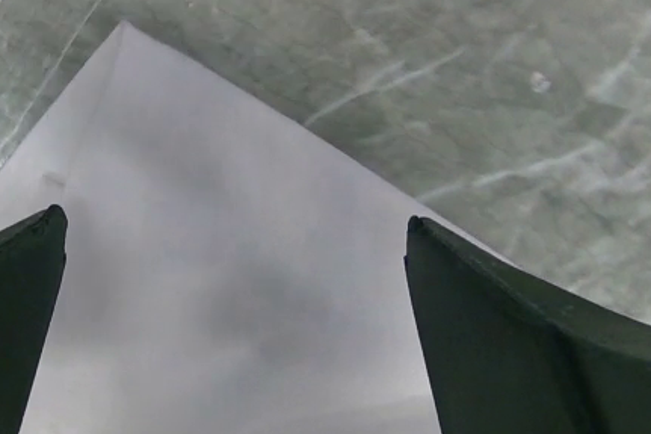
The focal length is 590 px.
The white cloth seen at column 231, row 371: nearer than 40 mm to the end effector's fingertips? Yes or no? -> no
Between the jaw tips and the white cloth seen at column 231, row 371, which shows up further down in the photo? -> the white cloth seen at column 231, row 371
